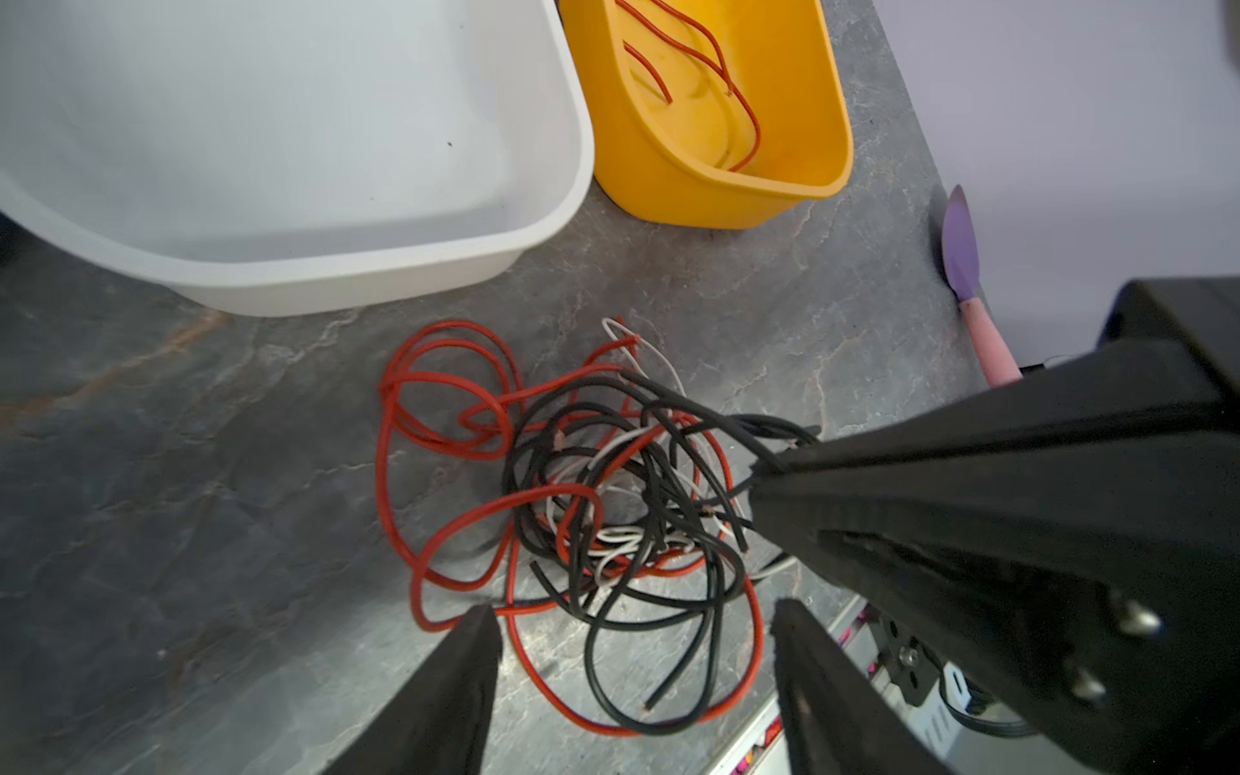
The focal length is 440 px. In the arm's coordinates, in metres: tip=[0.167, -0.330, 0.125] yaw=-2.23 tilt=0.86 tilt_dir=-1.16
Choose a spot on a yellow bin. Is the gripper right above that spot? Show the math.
Yellow bin: pixel (669, 149)
Going straight down, the gripper lands at: (498, 569)
Gap right in the image ≈ 0.044 m
Gap up in the image ≈ 0.163 m
Image right, in the arm's axes = (cos(yaw), sin(yaw)) = (cos(-2.23), sin(-2.23)) = (-0.612, -0.790)
Image up, in the arm's axes = (-sin(yaw), cos(yaw)) = (0.790, -0.612)
Move = gap right * image right + gap up * image up = 0.044 * (-0.612, -0.790) + 0.163 * (0.790, -0.612) = (0.102, -0.135) m
Goal = tip + move = (0.167, -0.330) + (0.102, -0.135) = (0.269, -0.465) m
Distance to move = sqrt(0.102^2 + (-0.135)^2) = 0.169 m
Lined up (within 0.02 m)? 0.169 >= 0.02, so no
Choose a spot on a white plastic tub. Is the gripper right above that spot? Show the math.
White plastic tub: pixel (286, 157)
Going straight down, the gripper lands at: (498, 569)
Gap right in the image ≈ -0.096 m
Gap up in the image ≈ 0.152 m
Image right, in the arm's axes = (cos(yaw), sin(yaw)) = (cos(-2.23), sin(-2.23)) = (-0.612, -0.790)
Image up, in the arm's axes = (-sin(yaw), cos(yaw)) = (0.790, -0.612)
Move = gap right * image right + gap up * image up = -0.096 * (-0.612, -0.790) + 0.152 * (0.790, -0.612) = (0.179, -0.017) m
Goal = tip + move = (0.167, -0.330) + (0.179, -0.017) = (0.346, -0.347) m
Distance to move = sqrt(0.179^2 + (-0.017)^2) = 0.180 m
Lined up (within 0.02 m)? 0.180 >= 0.02, so no
